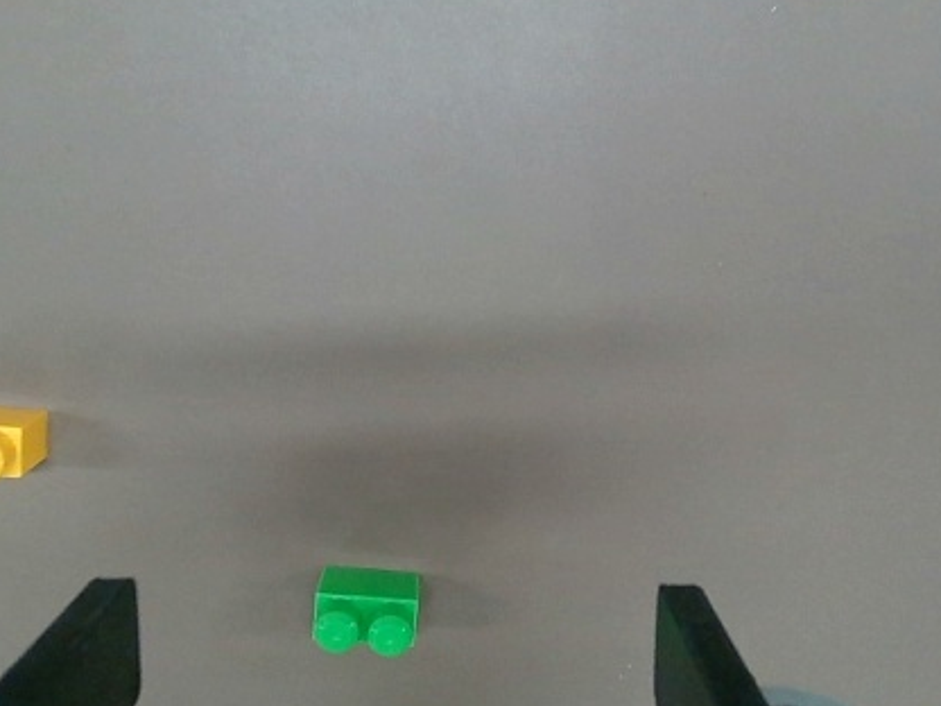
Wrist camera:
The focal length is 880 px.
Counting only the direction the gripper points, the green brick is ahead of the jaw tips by 35.1 cm.
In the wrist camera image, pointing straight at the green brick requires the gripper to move down.
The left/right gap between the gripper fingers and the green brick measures 4.6 cm left.
